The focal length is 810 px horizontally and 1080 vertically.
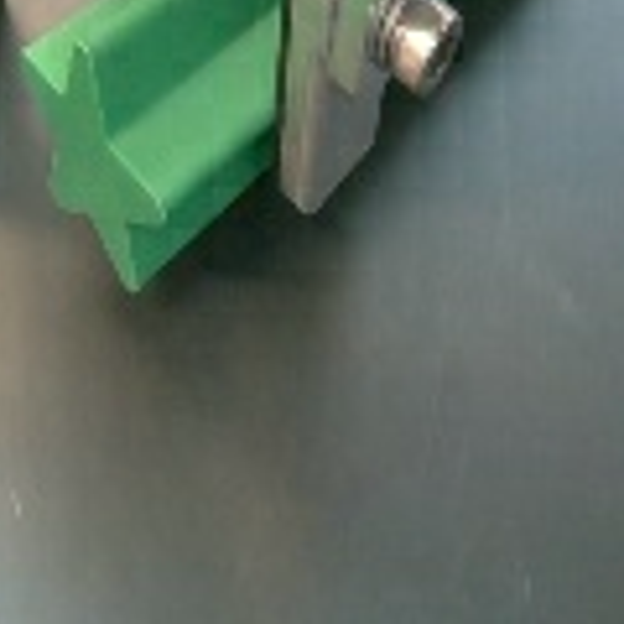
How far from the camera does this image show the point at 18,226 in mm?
149

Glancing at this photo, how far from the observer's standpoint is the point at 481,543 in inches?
5.28

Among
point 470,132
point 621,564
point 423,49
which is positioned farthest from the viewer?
point 470,132

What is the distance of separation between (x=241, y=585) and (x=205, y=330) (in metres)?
0.035

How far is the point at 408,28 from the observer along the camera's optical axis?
113mm

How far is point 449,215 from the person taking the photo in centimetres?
16.4

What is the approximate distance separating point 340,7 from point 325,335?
1.88 inches

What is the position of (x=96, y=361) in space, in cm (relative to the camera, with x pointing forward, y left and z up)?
(13.9, 3.8, -0.6)

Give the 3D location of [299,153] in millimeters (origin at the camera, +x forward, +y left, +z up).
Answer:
(133, 2, 20)

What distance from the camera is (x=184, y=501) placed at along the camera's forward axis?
13.0 centimetres

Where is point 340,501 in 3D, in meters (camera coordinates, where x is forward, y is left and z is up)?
(0.134, -0.004, -0.023)

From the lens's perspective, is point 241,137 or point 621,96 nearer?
point 241,137

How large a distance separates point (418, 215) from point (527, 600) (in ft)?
0.189

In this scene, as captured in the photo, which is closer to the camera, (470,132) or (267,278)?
(267,278)

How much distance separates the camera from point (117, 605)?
121 mm

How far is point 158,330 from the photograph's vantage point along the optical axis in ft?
0.469

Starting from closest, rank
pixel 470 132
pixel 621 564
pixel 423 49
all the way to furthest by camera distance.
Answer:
pixel 423 49
pixel 621 564
pixel 470 132

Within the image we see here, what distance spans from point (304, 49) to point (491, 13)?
0.087 metres

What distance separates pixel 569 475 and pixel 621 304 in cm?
3.1

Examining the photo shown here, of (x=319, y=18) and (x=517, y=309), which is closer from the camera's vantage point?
(x=319, y=18)

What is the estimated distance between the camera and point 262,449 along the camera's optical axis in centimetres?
13.6

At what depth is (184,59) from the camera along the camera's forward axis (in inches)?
5.51

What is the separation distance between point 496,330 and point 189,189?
0.196ft
